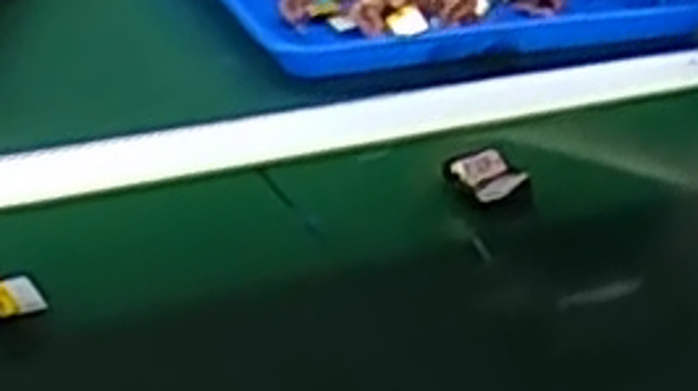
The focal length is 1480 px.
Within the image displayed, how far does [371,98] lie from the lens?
85.9 centimetres

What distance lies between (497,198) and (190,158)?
18.9 centimetres

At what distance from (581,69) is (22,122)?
336 mm

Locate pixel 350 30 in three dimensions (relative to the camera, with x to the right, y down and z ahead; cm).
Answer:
(0.1, -10.0, 90.3)

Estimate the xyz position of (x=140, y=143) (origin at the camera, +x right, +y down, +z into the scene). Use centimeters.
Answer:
(-11.6, -2.9, 82.6)

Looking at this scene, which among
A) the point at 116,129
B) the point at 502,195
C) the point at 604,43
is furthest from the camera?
the point at 604,43

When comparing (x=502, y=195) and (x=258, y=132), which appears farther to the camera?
(x=258, y=132)

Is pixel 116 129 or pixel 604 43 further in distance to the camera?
pixel 604 43

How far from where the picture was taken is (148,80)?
2.809ft

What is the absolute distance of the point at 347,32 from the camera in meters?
0.900

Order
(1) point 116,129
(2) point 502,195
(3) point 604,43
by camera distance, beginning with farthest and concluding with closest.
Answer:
(3) point 604,43
(1) point 116,129
(2) point 502,195

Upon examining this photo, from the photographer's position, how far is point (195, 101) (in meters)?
0.847

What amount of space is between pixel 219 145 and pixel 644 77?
0.893ft

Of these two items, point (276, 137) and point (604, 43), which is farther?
point (604, 43)

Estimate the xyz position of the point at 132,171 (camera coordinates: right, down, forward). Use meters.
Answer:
(-0.121, -0.013, 0.831)

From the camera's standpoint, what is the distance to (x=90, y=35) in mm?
879

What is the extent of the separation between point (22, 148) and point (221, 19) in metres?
0.163

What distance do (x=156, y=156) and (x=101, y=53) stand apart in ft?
0.263

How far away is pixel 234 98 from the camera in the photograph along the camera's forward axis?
852mm

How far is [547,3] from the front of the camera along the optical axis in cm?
94.8

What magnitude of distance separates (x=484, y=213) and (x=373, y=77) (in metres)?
0.140

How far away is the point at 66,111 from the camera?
834 millimetres

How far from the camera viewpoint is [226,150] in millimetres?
839
